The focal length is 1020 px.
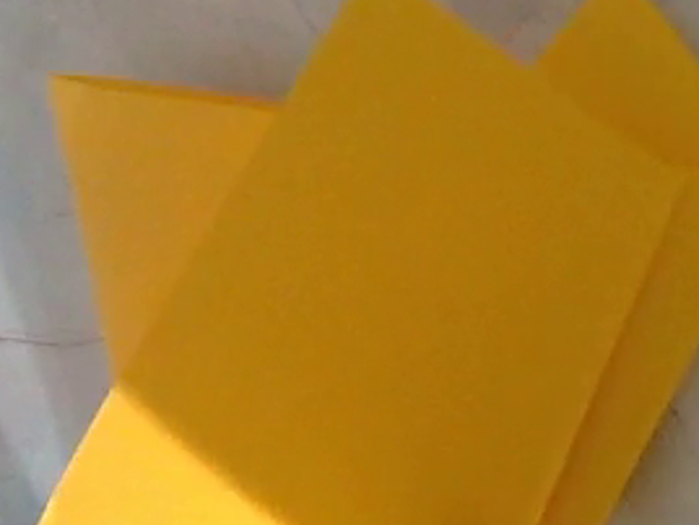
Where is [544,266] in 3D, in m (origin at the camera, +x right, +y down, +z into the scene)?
(0.014, 0.000, 0.072)

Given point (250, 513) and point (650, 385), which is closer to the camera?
point (650, 385)

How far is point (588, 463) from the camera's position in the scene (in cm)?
7.6

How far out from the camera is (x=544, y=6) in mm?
76

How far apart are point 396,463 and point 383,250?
0.059 ft

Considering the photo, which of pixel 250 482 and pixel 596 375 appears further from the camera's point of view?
pixel 250 482

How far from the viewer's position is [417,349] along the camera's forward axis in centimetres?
8.1

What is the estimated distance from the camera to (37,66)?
0.128m

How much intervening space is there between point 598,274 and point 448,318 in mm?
13

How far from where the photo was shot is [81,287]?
13.7cm

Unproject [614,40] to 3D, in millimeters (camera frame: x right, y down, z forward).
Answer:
(19, -16, 71)

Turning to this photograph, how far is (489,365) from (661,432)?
16 mm

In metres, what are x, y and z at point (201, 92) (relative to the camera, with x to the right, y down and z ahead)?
(-0.014, -0.017, 0.102)

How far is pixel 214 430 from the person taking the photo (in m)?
0.093

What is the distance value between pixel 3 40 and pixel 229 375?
0.064 m

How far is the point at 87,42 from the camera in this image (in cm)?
11.9

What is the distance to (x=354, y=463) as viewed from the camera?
0.086m

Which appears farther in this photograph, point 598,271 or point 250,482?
point 250,482

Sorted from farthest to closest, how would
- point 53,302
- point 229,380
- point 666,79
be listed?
1. point 53,302
2. point 229,380
3. point 666,79

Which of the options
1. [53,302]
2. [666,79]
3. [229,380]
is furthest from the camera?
[53,302]

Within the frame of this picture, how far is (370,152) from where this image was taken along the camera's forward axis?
7.8cm
